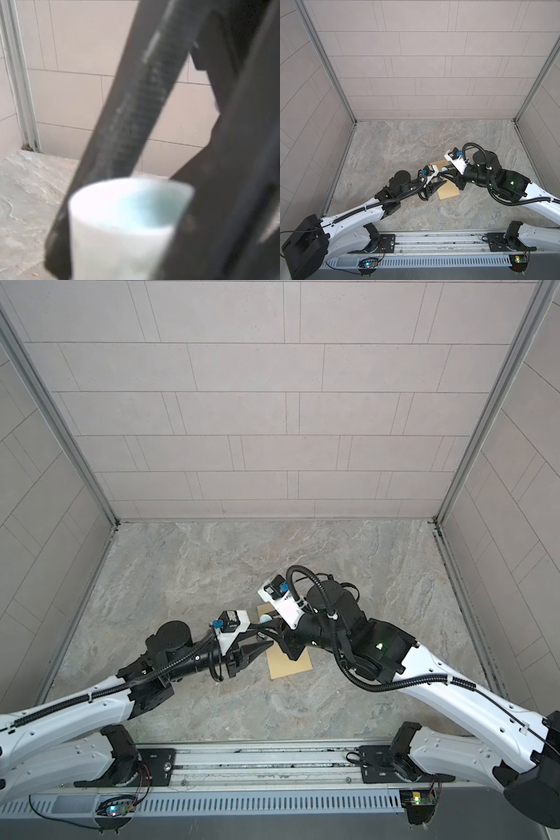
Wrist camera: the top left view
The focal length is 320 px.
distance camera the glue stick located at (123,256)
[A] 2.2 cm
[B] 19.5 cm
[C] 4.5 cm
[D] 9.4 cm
[C]
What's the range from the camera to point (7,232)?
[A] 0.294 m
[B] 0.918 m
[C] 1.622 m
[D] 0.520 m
[D]
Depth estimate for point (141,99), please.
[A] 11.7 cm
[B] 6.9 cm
[B]
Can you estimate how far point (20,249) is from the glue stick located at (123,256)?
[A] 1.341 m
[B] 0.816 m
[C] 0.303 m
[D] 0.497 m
[D]
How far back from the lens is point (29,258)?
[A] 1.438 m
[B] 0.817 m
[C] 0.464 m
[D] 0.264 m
[C]
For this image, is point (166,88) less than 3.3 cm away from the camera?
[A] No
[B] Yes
[A]
